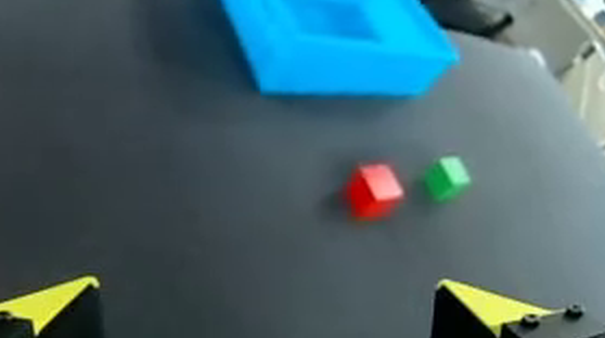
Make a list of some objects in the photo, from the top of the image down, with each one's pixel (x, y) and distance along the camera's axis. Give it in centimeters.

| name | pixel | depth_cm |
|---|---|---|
| green cube | [447, 176] | 40.0 |
| red cube | [371, 189] | 34.4 |

